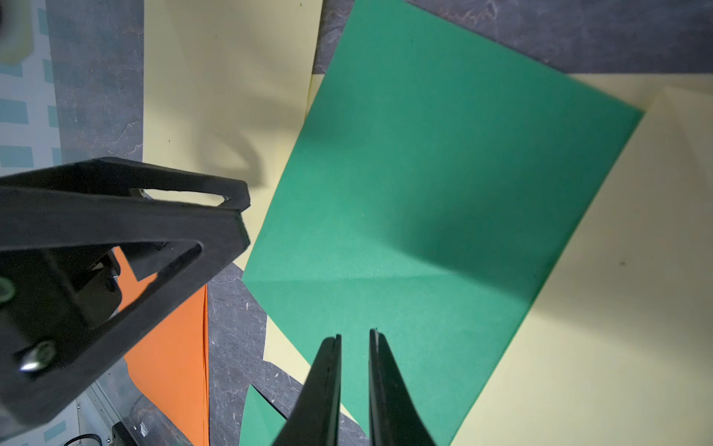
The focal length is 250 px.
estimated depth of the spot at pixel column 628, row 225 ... 8.7 centimeters
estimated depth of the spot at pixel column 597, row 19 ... 8.4 centimeters
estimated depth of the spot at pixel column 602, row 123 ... 8.7 centimeters
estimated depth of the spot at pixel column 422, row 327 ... 12.9 centimeters
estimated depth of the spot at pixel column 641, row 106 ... 8.2 centimeters
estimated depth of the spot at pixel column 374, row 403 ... 7.1 centimeters
